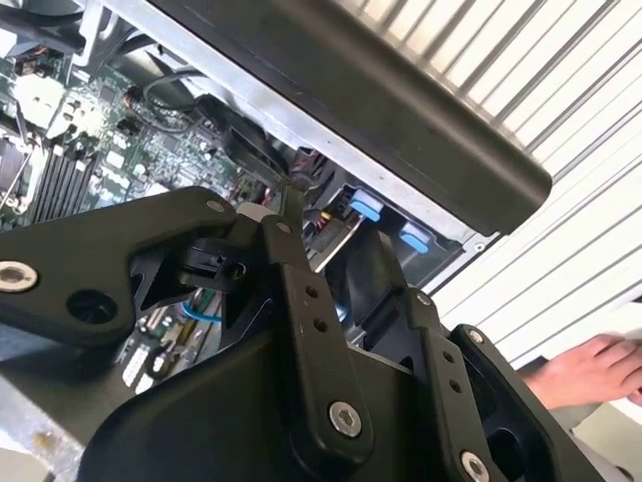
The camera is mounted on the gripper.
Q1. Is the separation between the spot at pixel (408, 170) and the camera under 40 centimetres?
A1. yes

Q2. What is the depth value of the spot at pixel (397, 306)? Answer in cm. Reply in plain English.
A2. From the viewpoint of this photo, the spot at pixel (397, 306) is 12.4 centimetres away.

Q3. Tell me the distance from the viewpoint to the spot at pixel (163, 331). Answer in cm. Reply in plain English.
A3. Relative to the camera, the spot at pixel (163, 331) sits at a depth of 46.1 centimetres.

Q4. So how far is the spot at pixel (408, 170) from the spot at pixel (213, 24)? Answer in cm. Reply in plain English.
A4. The direct distance between the spot at pixel (408, 170) and the spot at pixel (213, 24) works out to 9.8 centimetres.

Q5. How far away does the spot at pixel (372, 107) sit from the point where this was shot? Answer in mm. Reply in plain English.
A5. The estimated depth of the spot at pixel (372, 107) from the camera is 161 millimetres.

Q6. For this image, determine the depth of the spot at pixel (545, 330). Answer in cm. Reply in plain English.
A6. The spot at pixel (545, 330) appears at a camera distance of 43.5 centimetres.

